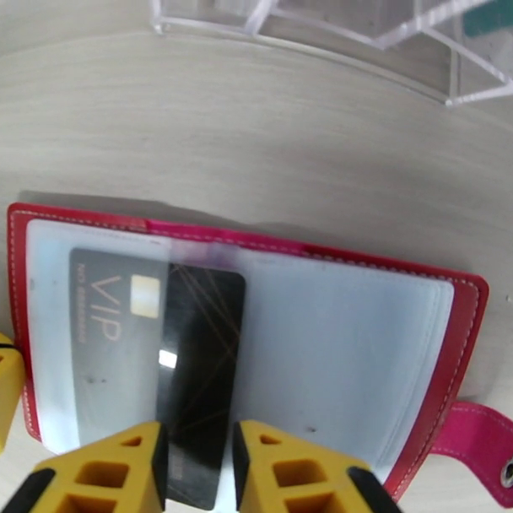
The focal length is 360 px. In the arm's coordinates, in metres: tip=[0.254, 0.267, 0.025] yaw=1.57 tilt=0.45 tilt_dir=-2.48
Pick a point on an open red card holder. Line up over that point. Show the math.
Open red card holder: pixel (453, 337)
Spot straight below the gripper: (219, 427)
Error right in the picture ≈ 0.065 m
Error up in the picture ≈ 0.030 m
Picture right, in the arm's axes = (cos(yaw), sin(yaw)) = (cos(1.57), sin(1.57)) = (0.001, 1.000)
Picture up, in the arm's axes = (-sin(yaw), cos(yaw)) = (-1.000, 0.001)
Move = error right × picture right + error up × picture up = 0.065 × (0.001, 1.000) + 0.030 × (-1.000, 0.001) = (-0.030, 0.065) m
Goal = tip + move = (0.254, 0.267) + (-0.030, 0.065) = (0.224, 0.332) m
Distance to move = √((-0.030)² + 0.065²) = 0.072 m
Lined up before the move (within 0.02 m)? 0.072 ≥ 0.02, so no
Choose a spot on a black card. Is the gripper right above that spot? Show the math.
Black card: pixel (200, 354)
Spot straight below the gripper: (219, 427)
Error right in the picture ≈ -0.006 m
Error up in the picture ≈ 0.023 m
Picture right, in the arm's axes = (cos(yaw), sin(yaw)) = (cos(1.57), sin(1.57)) = (0.001, 1.000)
Picture up, in the arm's axes = (-sin(yaw), cos(yaw)) = (-1.000, 0.001)
Move = error right × picture right + error up × picture up = -0.006 × (0.001, 1.000) + 0.023 × (-1.000, 0.001) = (-0.023, -0.006) m
Goal = tip + move = (0.254, 0.267) + (-0.023, -0.006) = (0.231, 0.261) m
Distance to move = √((-0.023)² + (-0.006)²) = 0.024 m
Lined up (within 0.02 m)? 0.024 ≥ 0.02, so no
